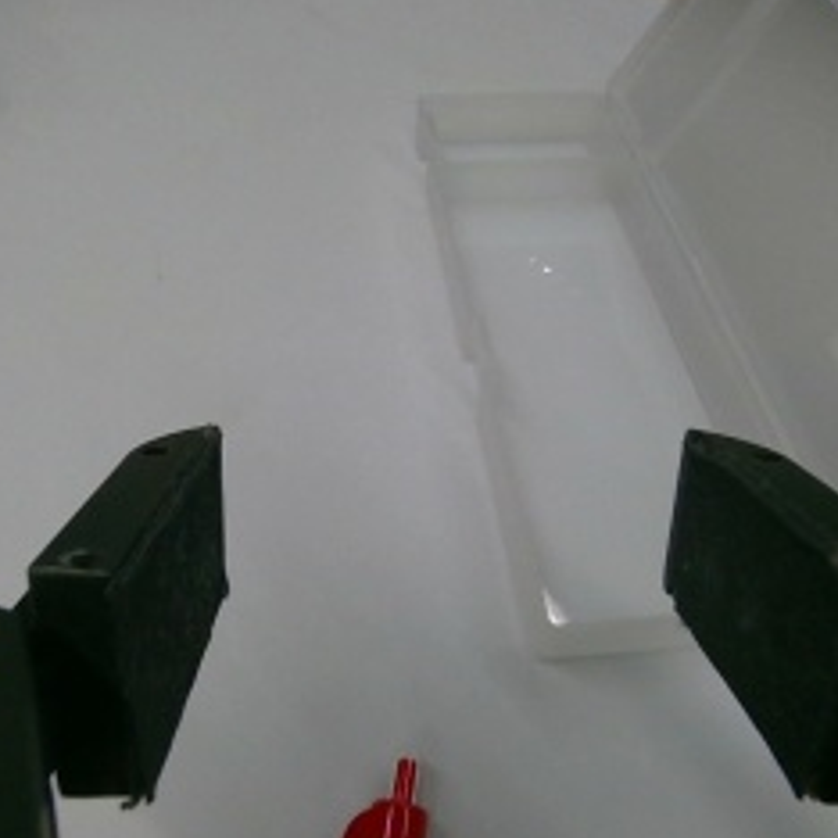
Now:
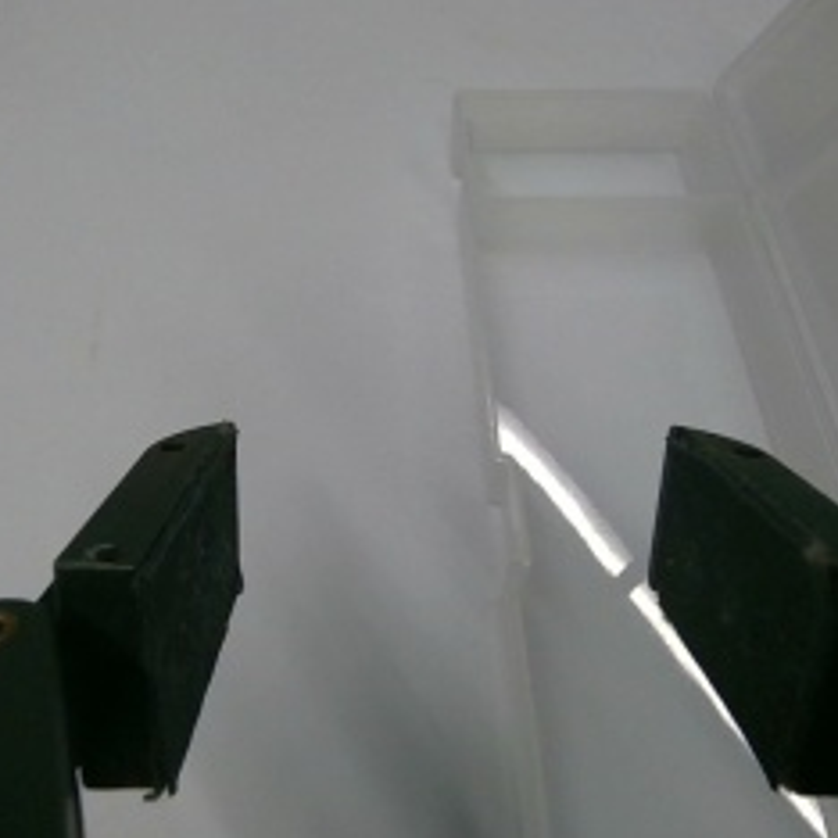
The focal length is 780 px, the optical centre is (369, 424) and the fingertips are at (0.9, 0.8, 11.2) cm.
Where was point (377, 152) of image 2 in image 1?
[361, 143]
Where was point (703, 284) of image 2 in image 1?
[611, 228]
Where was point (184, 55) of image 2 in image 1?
[202, 81]
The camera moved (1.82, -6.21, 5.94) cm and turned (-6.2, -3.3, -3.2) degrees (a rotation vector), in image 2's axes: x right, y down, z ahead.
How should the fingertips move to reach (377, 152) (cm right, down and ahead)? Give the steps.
In image 1: (361, 143)
Lens distortion: small
Without the rotation = (361, 143) rotated by (6.2, 3.3, 3.2) degrees = (426, 44)
Parallax in y = 44 - 152 = -108 px
Pixels from centre = 44 - 424 = -380 px
Depth = (focal length * move down - pixels from centre * move ahead) / parallax = (780 * (-6.21) - (-380) * 5.94) / (-108) = (-4843.8 - (-2257.2)) / (-108) = -2586.6 / (-108) = 23.9 cm
Right of the camera = (x - centre x) * depth / focal length = (377 - 369) * 23.9 / 780 = 0.2 cm
Down from the camera = (y - centre y) * depth / focal length = (152 - 424) * 23.9 / 780 = -8.3 cm
From the fingertips = (right, down, depth) - fingertips = (0.2, -8.3, 23.9) - (0.9, 0.8, 11.2) = (-0.7, -9.1, 12.7) cm
Between the fingers? no
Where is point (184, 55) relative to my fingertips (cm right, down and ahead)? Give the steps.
In image 1: (202, 81)
Lens distortion: small
Without the rotation = (202, 81) rotated by (6.2, 3.3, 3.2) degrees = (263, -29)
Parallax in y = -29 - 55 = -84 px
Pixels from centre = -29 - 424 = -453 px
Depth = (focal length * move down - pixels from centre * move ahead) / parallax = (780 * (-6.21) - (-453) * 5.94) / (-84) = (-4843.8 - (-2690.82)) / (-84) = -2152.98 / (-84) = 25.6 cm
Right of the camera = (x - centre x) * depth / focal length = (184 - 369) * 25.6 / 780 = -6.1 cm
Down from the camera = (y - centre y) * depth / focal length = (55 - 424) * 25.6 / 780 = -12.1 cm
From the fingertips = (right, down, depth) - fingertips = (-6.1, -12.1, 25.6) - (0.9, 0.8, 11.2) = (-7.0, -12.9, 14.4) cm
Between the fingers? no
